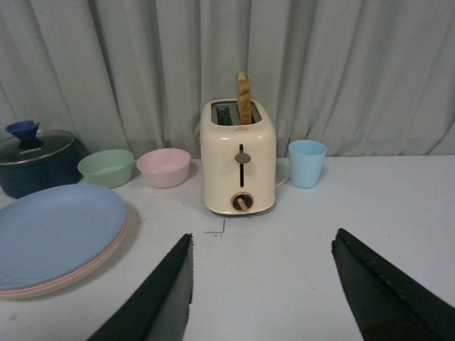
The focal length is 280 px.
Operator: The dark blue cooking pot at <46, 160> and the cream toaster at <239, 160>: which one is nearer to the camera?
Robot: cream toaster
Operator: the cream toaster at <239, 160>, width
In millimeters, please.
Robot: 123
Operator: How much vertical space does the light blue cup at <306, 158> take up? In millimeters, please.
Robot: 83
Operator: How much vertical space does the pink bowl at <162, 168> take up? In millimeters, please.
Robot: 45
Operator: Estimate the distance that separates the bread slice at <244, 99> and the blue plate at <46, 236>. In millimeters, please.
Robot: 411
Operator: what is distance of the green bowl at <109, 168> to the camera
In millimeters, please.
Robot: 682
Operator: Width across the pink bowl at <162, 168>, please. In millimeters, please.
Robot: 114
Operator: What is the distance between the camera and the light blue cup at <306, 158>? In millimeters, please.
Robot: 552
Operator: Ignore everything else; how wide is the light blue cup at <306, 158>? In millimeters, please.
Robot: 66
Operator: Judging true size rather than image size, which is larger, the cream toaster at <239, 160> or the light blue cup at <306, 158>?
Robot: cream toaster
